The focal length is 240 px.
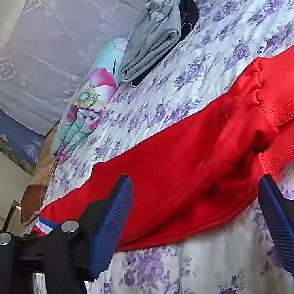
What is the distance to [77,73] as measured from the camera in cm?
114.7

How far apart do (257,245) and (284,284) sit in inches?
1.30

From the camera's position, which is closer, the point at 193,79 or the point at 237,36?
the point at 237,36

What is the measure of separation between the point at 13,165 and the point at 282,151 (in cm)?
222.0

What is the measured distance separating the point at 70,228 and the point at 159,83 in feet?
1.35

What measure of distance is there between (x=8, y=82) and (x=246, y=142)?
4.720ft

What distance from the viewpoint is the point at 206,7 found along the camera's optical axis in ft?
1.74

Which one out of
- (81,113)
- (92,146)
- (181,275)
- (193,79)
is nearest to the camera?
(181,275)

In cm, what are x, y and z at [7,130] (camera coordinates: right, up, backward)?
(-112.3, 9.7, -171.5)

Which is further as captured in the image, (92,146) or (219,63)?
(92,146)

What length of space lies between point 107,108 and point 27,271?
0.72 meters

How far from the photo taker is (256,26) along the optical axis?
269 millimetres

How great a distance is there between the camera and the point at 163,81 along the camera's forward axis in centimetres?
45.1

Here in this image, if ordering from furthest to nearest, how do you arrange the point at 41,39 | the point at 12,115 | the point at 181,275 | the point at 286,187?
the point at 12,115 → the point at 41,39 → the point at 181,275 → the point at 286,187

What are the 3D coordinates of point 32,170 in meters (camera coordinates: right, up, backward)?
(-1.020, -0.225, -1.987)

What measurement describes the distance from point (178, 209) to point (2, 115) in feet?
6.03

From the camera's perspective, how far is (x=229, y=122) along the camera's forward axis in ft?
0.52

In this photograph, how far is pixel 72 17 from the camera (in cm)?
92.9

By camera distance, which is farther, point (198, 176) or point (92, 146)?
point (92, 146)

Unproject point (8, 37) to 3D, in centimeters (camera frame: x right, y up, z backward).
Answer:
(-75.8, 52.2, -103.1)

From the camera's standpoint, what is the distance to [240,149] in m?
0.14

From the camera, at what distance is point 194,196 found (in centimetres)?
17.9

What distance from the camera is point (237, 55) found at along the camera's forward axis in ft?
0.89
